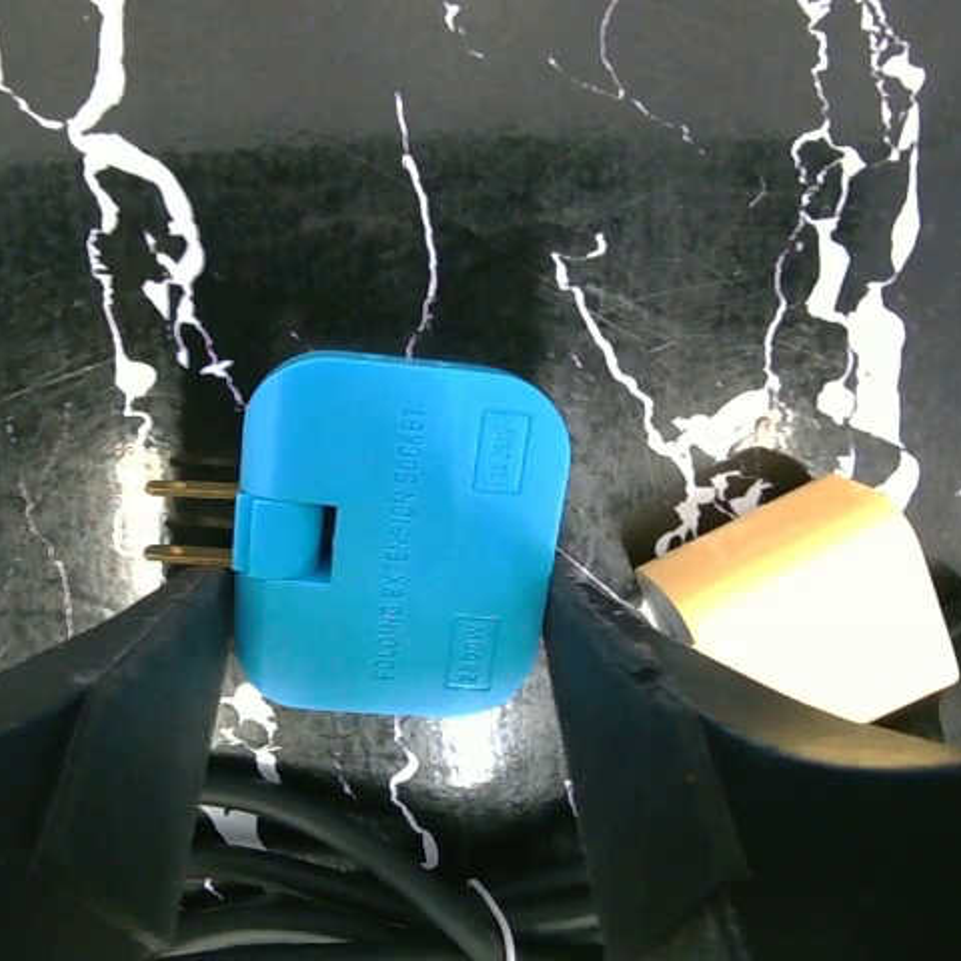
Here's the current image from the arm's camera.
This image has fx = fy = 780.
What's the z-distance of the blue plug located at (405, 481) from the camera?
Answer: Depth: 128 mm.
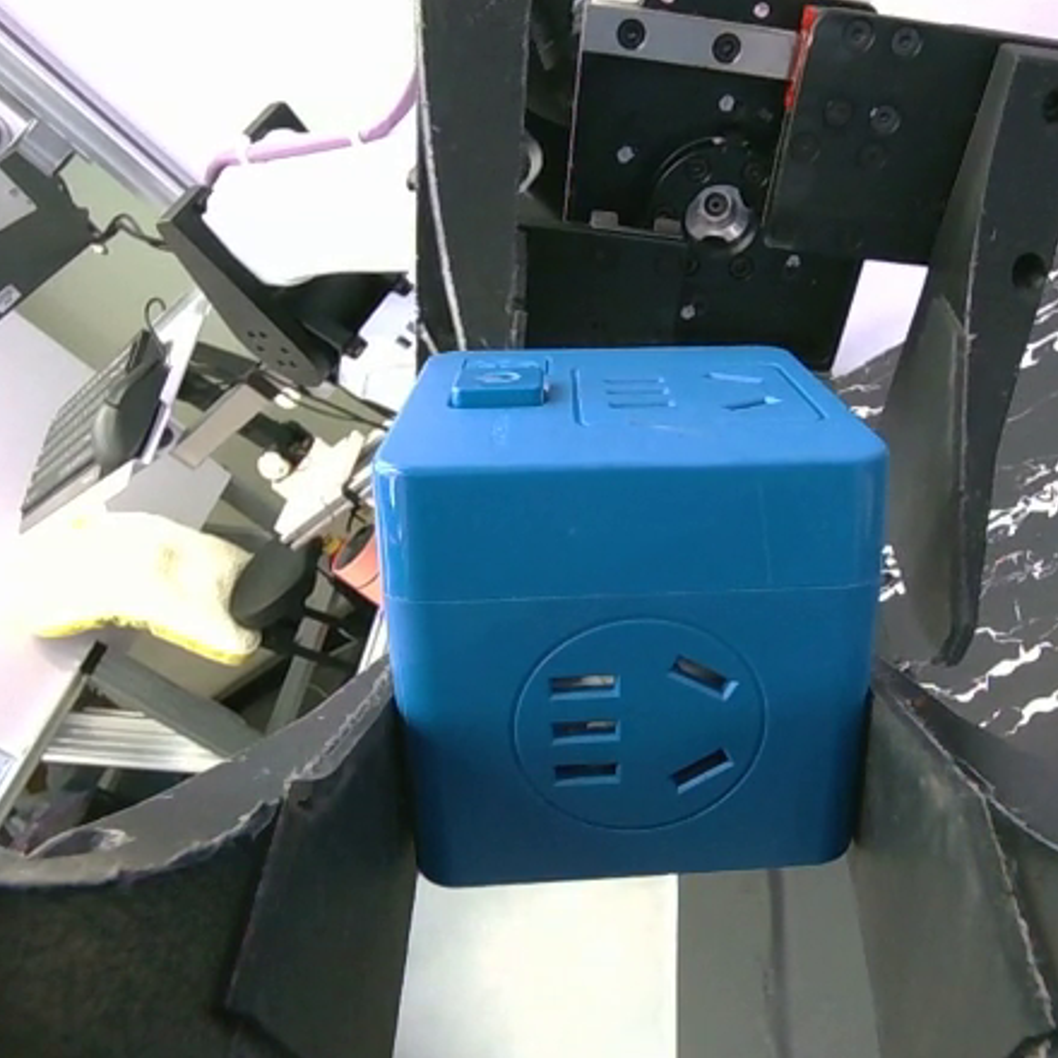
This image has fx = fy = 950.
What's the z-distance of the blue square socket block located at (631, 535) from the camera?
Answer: Depth: 104 mm.
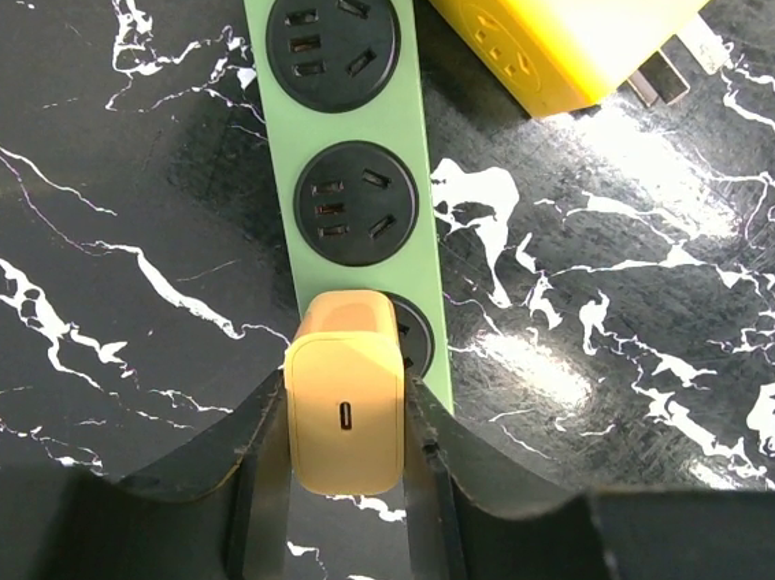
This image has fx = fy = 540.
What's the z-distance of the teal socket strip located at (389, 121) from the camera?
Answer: Depth: 149 mm.
